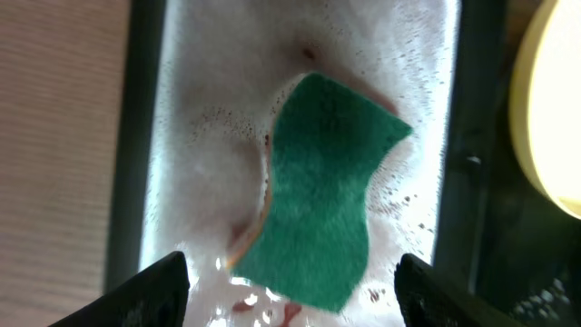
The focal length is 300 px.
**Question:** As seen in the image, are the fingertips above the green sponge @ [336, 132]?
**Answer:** No.

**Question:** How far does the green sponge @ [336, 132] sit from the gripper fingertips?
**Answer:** Around 3.3 inches to the green sponge.

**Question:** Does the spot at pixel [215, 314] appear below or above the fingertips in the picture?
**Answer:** In the picture, the spot at pixel [215, 314] is below the fingertips.

